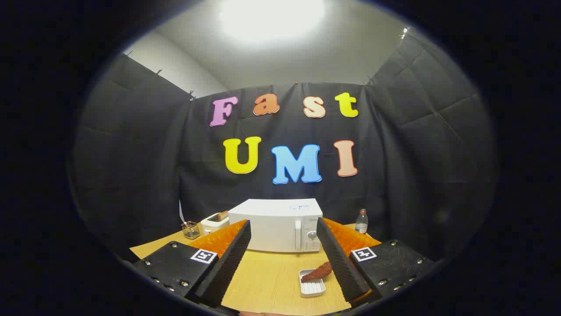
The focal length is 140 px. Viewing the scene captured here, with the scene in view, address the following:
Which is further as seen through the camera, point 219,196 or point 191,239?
point 219,196

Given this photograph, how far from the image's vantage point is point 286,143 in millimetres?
1048

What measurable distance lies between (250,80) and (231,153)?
2338 millimetres

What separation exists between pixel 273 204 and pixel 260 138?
23.75 inches

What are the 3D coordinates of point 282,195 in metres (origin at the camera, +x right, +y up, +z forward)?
(-0.015, -0.258, 0.981)

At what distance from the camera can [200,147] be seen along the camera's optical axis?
1093 mm

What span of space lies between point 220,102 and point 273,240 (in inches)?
53.70

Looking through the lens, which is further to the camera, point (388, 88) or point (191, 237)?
point (388, 88)

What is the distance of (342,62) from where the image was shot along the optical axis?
181.6 cm

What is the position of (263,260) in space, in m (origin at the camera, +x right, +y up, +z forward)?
(-0.089, -0.466, 0.469)

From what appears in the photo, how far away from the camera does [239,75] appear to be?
2.278 m

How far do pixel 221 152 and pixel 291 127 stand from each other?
60.4cm

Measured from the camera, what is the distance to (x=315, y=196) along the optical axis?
3.150 feet

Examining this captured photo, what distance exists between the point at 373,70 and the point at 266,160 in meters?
2.896

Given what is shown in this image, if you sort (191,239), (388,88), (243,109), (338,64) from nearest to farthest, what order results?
(191,239) → (388,88) → (243,109) → (338,64)

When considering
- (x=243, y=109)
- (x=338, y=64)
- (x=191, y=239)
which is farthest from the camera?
(x=338, y=64)

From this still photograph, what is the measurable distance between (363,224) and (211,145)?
1228 millimetres

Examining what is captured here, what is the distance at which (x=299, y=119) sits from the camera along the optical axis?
108.1 centimetres

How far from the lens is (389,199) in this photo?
0.794 m

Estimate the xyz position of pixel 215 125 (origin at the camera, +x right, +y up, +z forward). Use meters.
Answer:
(-0.610, 0.390, 1.130)

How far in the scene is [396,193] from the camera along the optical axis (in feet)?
2.424

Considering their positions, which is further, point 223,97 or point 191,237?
point 223,97

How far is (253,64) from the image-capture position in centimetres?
200.9
